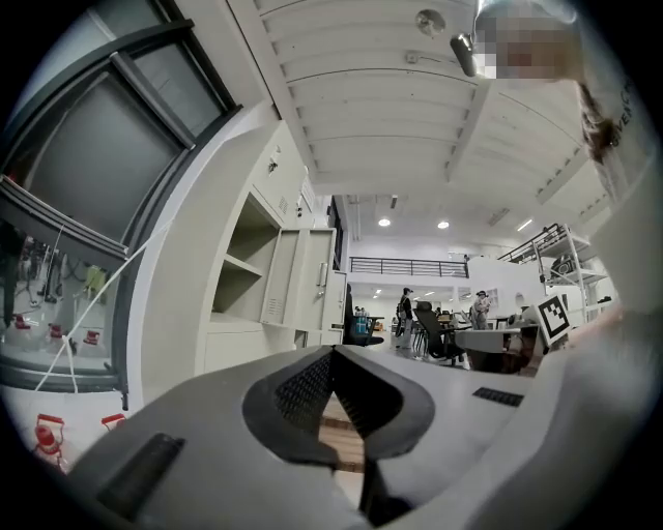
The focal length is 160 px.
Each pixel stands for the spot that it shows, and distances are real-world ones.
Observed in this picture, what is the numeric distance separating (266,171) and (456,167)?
2.185m

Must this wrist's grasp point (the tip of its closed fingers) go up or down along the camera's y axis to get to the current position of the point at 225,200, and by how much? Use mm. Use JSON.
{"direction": "up", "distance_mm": 267}

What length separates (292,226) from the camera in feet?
2.630

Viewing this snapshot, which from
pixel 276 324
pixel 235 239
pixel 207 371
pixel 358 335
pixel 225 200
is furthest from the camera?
pixel 358 335

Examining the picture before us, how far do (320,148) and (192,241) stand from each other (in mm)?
1986

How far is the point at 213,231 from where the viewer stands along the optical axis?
1.307 feet

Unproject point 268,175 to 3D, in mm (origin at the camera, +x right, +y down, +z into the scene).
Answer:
(-256, -362, 556)

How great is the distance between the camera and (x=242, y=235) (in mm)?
755

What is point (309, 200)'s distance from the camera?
39.50 inches

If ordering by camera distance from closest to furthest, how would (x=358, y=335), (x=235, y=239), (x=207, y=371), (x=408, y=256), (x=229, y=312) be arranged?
(x=207, y=371) → (x=229, y=312) → (x=235, y=239) → (x=358, y=335) → (x=408, y=256)

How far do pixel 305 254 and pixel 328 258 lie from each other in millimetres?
102

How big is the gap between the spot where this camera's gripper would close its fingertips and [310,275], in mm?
511

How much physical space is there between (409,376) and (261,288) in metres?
0.666

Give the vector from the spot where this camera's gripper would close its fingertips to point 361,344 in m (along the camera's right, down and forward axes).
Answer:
(0.359, 0.962, 1.738)

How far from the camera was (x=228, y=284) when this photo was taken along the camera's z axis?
68.0 cm

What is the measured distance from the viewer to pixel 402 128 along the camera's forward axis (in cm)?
132.9

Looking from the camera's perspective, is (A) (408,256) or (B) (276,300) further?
(A) (408,256)

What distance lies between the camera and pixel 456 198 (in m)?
1.816

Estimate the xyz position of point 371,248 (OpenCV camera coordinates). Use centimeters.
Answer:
(145.5, -58.9, 568.0)

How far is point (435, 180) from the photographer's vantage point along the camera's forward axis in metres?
1.771

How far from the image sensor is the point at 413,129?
1.303m

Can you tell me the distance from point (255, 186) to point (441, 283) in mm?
6503

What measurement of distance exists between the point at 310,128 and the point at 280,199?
60.84 inches

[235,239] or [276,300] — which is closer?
[276,300]

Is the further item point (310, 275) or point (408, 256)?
point (408, 256)

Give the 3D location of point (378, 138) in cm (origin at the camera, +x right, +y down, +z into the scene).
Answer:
(54.8, -149.9, 150.7)

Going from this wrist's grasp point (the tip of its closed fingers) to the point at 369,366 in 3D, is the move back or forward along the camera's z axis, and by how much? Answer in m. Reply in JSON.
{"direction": "back", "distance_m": 0.036}
